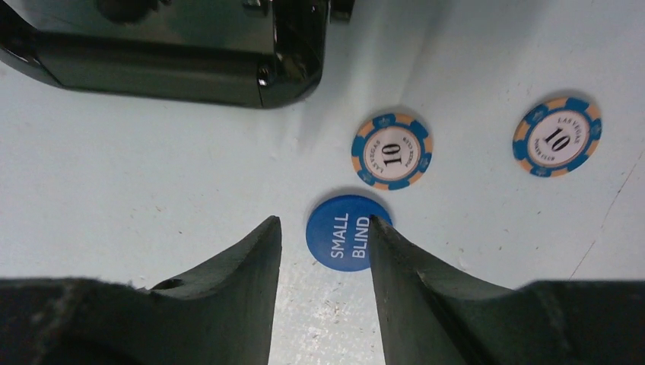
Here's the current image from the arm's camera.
> distance camera the spot at (212,344)
(A) 0.7 cm
(B) 3.1 cm
(C) 6.7 cm
(D) 1.5 cm
C
> Based on this photo, what's the distance between the spot at (212,344) and the spot at (319,59)?
(A) 16.8 cm
(B) 9.8 cm
B
> What's the distance from my viewpoint to the spot at (47,160)?
(A) 17.1 cm
(B) 9.6 cm
A
> Does the camera see the spot at (319,59) at a greater distance than the spot at (115,236)?
(A) No
(B) Yes
A
> I'd like the distance from the camera to the spot at (293,267).
(A) 9.9 cm
(B) 19.6 cm
(C) 14.0 cm
B
